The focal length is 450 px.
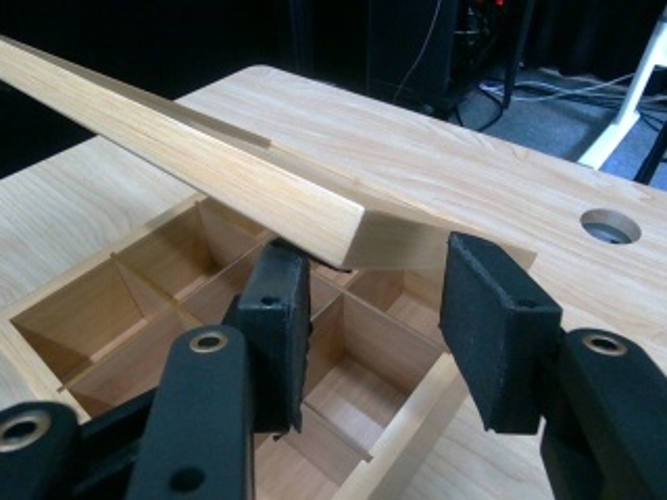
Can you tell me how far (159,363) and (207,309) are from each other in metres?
0.042

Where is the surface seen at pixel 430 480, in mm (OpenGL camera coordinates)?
(55, -132, -258)

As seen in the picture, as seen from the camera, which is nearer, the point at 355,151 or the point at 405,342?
the point at 405,342

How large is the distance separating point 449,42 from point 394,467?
5.215ft

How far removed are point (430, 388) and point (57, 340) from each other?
235 millimetres

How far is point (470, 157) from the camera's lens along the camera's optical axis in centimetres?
50.0

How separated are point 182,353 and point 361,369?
0.821 ft

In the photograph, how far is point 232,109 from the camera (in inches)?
23.76

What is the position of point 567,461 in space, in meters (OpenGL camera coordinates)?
(0.034, -0.030, -0.065)

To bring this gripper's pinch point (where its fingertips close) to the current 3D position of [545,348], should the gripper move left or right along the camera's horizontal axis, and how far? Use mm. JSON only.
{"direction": "right", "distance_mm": 25}

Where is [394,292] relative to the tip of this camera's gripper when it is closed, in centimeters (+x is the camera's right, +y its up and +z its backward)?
(3.7, -2.5, -22.3)

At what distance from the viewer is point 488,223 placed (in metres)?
0.417

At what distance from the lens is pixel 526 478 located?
257 mm

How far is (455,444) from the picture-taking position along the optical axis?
0.272 metres

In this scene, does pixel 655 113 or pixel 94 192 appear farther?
pixel 655 113

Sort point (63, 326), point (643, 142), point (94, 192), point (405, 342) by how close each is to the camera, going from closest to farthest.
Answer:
1. point (405, 342)
2. point (63, 326)
3. point (94, 192)
4. point (643, 142)

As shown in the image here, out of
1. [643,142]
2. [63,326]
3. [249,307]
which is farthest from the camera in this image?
[643,142]

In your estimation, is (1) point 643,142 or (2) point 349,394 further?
(1) point 643,142

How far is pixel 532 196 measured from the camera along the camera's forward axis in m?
0.444

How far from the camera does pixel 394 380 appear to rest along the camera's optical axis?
0.285 meters

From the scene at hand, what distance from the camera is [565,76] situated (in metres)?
1.996

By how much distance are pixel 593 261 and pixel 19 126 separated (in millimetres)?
1133

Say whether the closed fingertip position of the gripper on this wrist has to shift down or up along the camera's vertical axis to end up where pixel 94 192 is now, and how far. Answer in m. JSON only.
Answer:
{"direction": "up", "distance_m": 0.067}

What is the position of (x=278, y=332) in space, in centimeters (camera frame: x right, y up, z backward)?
(-0.9, -1.3, -7.1)

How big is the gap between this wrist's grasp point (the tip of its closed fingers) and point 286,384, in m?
0.046

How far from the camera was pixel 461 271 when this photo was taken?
0.290ft
